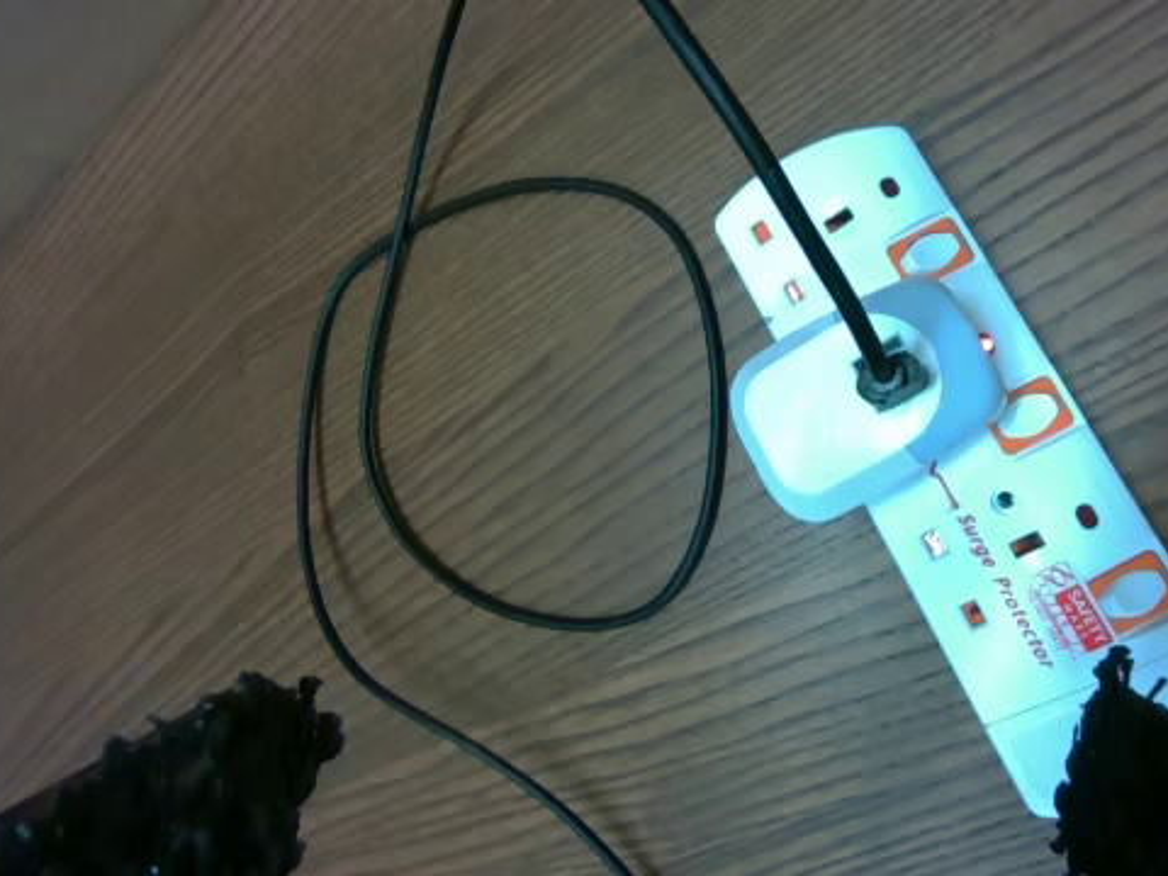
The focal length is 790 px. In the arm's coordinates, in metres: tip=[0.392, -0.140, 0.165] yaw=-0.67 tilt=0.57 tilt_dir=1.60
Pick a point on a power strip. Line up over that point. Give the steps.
Power strip: pixel (1028, 551)
Going straight down, the gripper lands at: (893, 553)
Gap right in the image ≈ 0.037 m
Gap up in the image ≈ 0.003 m
Image right, in the arm's axes = (cos(yaw), sin(yaw)) = (cos(-0.67), sin(-0.67)) = (0.784, -0.621)
Image up, in the arm's axes = (-sin(yaw), cos(yaw)) = (0.621, 0.784)
Move = gap right · image right + gap up · image up = 0.037 · (0.784, -0.621) + 0.003 · (0.621, 0.784) = (0.031, -0.021) m
Target = tip + move = (0.392, -0.140) + (0.031, -0.021) = (0.423, -0.161) m
Length of the move = √(0.031² + (-0.021)²) = 0.037 m
Lined up to begin with (within 0.02 m)? 0.037 ≥ 0.02, so no
